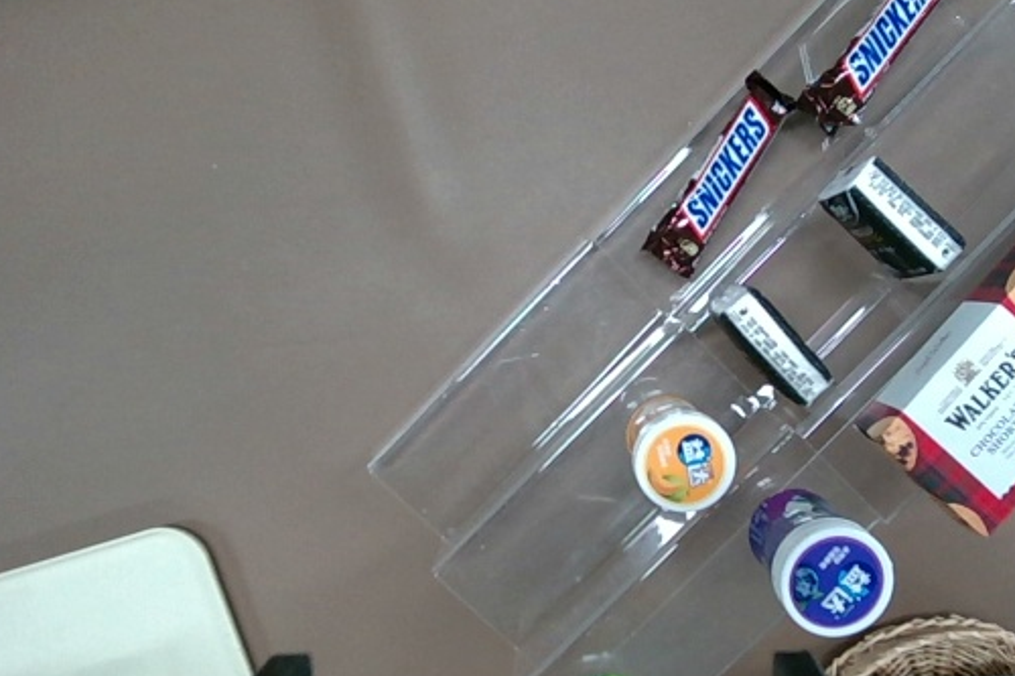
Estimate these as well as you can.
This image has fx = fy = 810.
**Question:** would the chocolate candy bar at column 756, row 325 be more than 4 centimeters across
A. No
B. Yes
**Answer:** A.

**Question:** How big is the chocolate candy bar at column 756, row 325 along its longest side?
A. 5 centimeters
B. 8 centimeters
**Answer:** B.

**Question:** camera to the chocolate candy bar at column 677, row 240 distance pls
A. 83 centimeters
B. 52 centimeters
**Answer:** B.

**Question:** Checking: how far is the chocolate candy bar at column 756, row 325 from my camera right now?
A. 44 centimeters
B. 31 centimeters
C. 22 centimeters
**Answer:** A.

